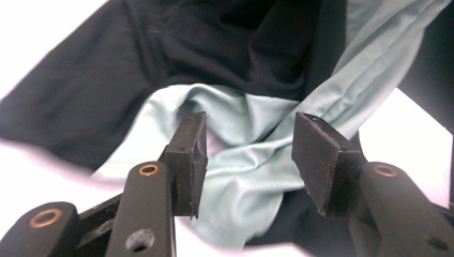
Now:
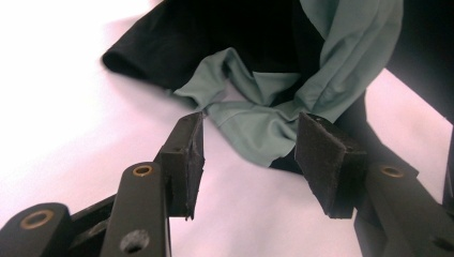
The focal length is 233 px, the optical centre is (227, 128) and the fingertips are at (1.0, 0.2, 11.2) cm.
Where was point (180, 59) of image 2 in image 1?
[111, 106]
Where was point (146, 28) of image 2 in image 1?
[61, 63]
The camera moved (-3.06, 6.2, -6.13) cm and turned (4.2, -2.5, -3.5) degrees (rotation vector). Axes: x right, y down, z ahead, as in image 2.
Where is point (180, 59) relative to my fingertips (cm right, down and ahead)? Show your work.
In image 1: (111, 106)
Lens distortion: small
Without the rotation = (111, 106) rotated by (-4.2, 2.5, 3.5) degrees = (125, 117)
Parallax in y = 117 − 59 = 58 px
Pixels from centre = 117 − 128 = -11 px
Depth = (focal length × move down − pixels from centre × move ahead) / parallax = (233 × 6.2 − (-11) × (-6.13)) / 58 = (1444.6 − 67.43) / 58 = 1377.17 / 58 = 23.7 cm
Right of the camera = (x − centre x) × depth / focal length = (180 − 227) × 23.7 / 233 = -4.8 cm
Down from the camera = (y − centre y) × depth / focal length = (59 − 128) × 23.7 / 233 = -7.0 cm
Offset = (right, down, depth) − fingertips = (-4.8, -7.0, 23.7) − (1.0, 0.2, 11.2) = (-5.8, -7.2, 12.5) cm
Between the fingers? no
